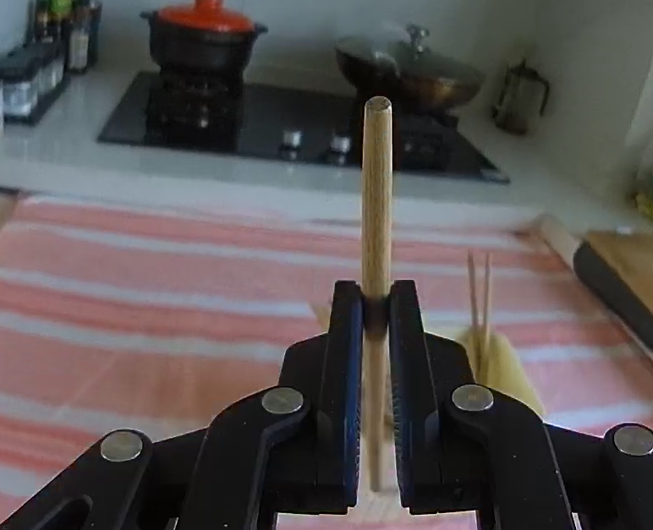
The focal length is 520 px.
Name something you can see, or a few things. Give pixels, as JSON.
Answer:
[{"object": "wooden chopstick", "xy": [376, 188]}]

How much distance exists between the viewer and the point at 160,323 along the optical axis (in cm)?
55.3

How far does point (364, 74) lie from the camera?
92.5 cm

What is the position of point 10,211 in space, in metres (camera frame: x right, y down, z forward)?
(-0.496, -0.060, 0.711)

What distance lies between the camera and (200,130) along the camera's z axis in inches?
34.48

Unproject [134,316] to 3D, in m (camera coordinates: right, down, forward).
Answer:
(-0.212, 0.063, 0.551)

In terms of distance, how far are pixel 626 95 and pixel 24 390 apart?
3.736 feet

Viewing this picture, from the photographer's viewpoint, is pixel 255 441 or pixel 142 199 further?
pixel 142 199

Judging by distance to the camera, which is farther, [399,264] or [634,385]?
[399,264]

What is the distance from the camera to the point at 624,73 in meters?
0.921

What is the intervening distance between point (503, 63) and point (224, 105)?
0.807m

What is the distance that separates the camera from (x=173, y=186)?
726 millimetres

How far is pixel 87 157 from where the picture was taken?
714 millimetres

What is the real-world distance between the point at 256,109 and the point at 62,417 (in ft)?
2.487

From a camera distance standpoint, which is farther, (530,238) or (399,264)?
(530,238)

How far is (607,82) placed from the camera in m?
0.974

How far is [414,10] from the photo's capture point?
1179 millimetres

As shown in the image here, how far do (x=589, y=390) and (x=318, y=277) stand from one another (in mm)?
373
